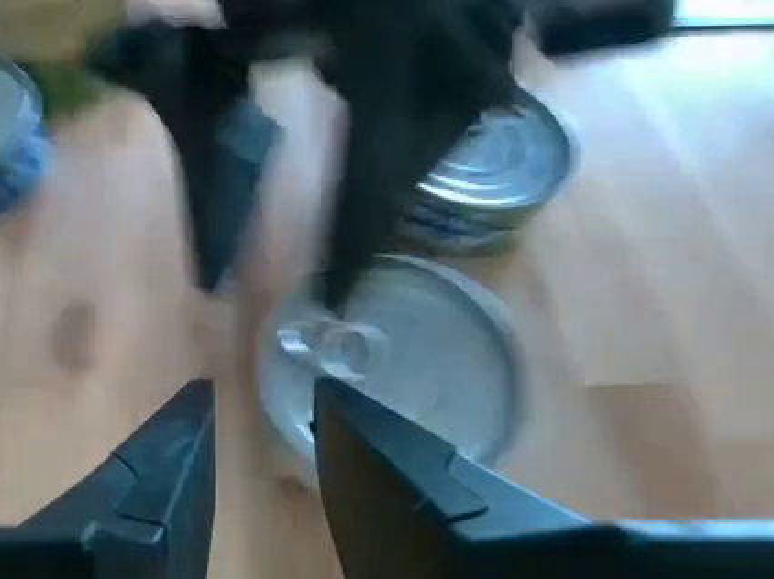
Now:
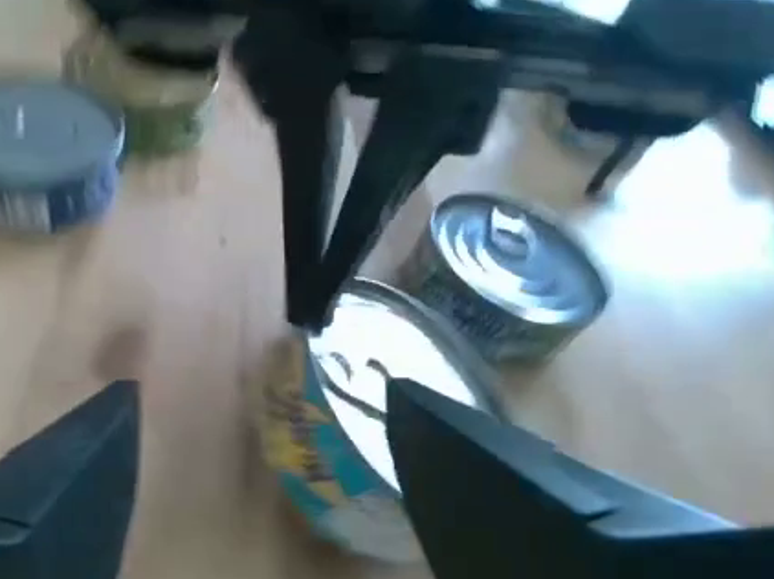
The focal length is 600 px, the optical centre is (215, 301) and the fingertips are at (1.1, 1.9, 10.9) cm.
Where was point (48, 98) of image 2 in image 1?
out of view
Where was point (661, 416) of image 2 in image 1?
[641, 277]
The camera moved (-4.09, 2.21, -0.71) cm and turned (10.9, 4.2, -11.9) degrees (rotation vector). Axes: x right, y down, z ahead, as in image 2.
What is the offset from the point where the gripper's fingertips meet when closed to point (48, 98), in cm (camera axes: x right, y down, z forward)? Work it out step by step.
Same point in image 1: out of view, so can't triangulate
Depth ≈ 28.3 cm
Right of the camera = (x - centre x) · depth / focal length = (48 - 215) · 28.3 / 600 = -7.9 cm
Down from the camera = (y - centre y) · depth / focal length = (98 - 301) · 28.3 / 600 = -9.6 cm
From the fingertips = (right, down, depth) - fingertips = (-7.9, -9.6, 28.3) - (1.1, 1.9, 10.9) = (-9.0, -11.5, 17.4) cm
Between the fingers? no
